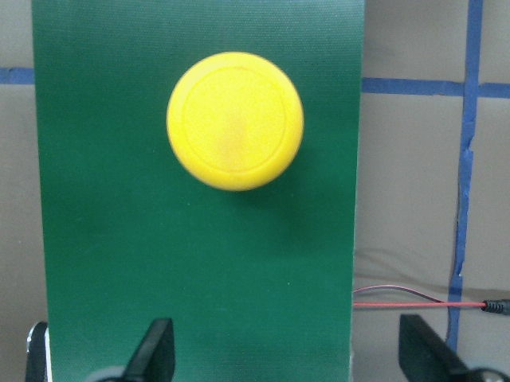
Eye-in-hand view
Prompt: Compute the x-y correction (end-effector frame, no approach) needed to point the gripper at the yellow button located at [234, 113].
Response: 0.019 m left and 0.088 m up in the end effector's frame.

